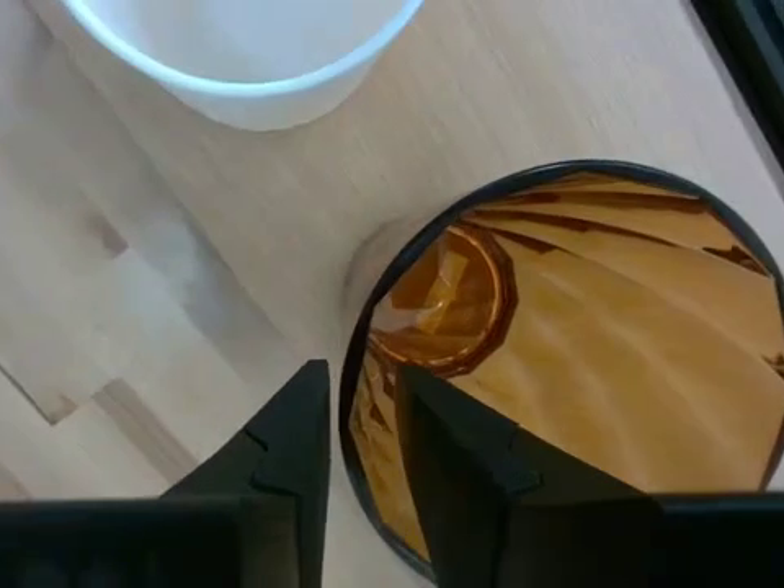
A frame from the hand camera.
Is the cup at (588,351) closer to the image's left edge than to its right edge?
A) no
B) yes
A) no
Would shifting the cup at (588,351) a little to the left in the picture bring it closer to the white mug at (237,57) there?
A) no
B) yes
B) yes
Once the picture is rotated 180 degrees, which would have the larger top-origin y pixel value, the white mug at (237,57) or the cup at (588,351)?
A) the cup
B) the white mug
B) the white mug
A curtain is lowered over the photo from its top edge. Which of the white mug at (237,57) or the cup at (588,351) gets covered first?
A) the cup
B) the white mug
B) the white mug
